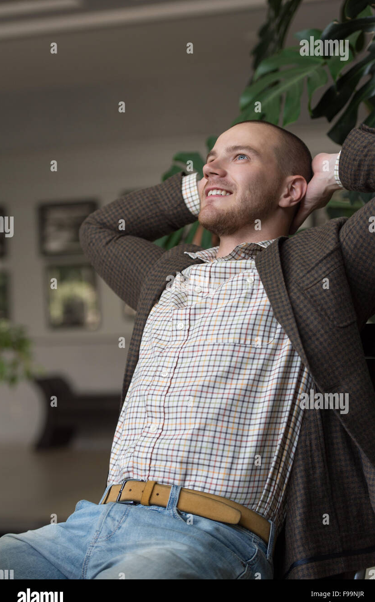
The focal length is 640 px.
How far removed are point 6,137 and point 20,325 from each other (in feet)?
6.81

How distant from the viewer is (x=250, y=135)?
1.37 m

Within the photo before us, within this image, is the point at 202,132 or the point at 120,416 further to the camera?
the point at 202,132

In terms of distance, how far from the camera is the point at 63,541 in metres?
1.07

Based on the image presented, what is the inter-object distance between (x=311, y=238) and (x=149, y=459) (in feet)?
1.63

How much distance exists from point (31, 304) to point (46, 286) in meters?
0.27

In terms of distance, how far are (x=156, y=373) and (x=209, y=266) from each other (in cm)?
24

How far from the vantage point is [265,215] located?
4.40ft

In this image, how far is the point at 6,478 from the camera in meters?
5.43

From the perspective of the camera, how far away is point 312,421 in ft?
3.60

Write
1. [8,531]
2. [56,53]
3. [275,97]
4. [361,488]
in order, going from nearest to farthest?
[361,488] < [275,97] < [8,531] < [56,53]

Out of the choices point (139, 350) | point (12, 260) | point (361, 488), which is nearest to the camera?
point (361, 488)

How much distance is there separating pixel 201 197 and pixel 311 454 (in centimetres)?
66

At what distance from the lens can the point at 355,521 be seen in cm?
107

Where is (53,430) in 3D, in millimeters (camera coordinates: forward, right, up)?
(6397, -1343, -1294)

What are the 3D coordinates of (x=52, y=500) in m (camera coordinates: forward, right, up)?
(4.50, -0.95, -1.41)

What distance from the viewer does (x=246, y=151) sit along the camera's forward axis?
1350 mm

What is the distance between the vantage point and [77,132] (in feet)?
22.3

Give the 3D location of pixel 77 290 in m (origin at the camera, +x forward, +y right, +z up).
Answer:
(6.84, -1.18, 0.12)

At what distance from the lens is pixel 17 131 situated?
22.9ft

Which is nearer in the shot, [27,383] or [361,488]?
[361,488]

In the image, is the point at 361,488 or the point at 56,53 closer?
the point at 361,488

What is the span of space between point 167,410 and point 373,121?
3.18 feet
